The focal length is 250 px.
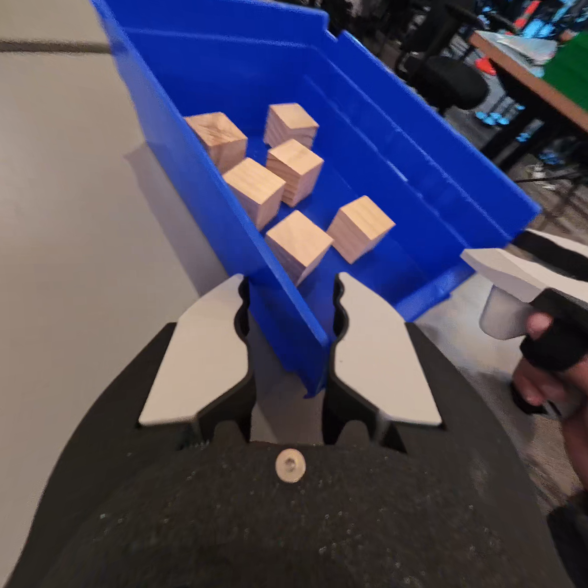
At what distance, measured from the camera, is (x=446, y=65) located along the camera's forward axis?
1479 millimetres

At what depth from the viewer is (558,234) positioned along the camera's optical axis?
6.428 ft

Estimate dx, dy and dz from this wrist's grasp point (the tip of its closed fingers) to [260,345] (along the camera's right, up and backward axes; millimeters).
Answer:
(-24, -48, -41)

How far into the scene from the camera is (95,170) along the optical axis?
21.2cm

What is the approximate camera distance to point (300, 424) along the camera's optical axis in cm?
16.7

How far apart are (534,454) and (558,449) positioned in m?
0.029

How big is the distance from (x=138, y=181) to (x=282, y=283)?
203 mm

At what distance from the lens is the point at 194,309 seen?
98mm

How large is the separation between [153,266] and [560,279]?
10.82 inches

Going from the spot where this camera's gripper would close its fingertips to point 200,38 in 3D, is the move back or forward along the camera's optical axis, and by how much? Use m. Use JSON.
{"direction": "forward", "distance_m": 0.064}

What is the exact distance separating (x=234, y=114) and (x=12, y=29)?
0.815 feet

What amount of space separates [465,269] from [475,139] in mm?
3116

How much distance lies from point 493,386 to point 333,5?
3.584 metres

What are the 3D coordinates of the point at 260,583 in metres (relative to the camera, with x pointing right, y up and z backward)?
(-0.005, -0.043, -0.036)

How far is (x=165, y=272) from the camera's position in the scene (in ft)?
0.621

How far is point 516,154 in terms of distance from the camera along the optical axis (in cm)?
175.1

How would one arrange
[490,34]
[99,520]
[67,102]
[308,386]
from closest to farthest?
[99,520]
[308,386]
[67,102]
[490,34]

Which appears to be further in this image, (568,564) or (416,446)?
(568,564)

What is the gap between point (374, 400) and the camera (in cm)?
6.5

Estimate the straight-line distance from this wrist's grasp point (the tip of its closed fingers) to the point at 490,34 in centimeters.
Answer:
161.7

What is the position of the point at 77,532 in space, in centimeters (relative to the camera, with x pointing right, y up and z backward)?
(-3.8, -4.2, -4.3)

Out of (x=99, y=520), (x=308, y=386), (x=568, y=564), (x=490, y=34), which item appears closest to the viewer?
(x=99, y=520)

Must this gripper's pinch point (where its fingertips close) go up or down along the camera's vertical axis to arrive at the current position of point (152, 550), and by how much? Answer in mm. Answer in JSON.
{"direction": "down", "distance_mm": 50}

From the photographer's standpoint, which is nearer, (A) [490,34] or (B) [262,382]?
(B) [262,382]

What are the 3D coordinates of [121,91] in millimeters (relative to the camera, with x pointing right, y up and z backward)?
(-186, 219, -266)

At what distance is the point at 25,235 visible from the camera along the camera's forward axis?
0.173 meters
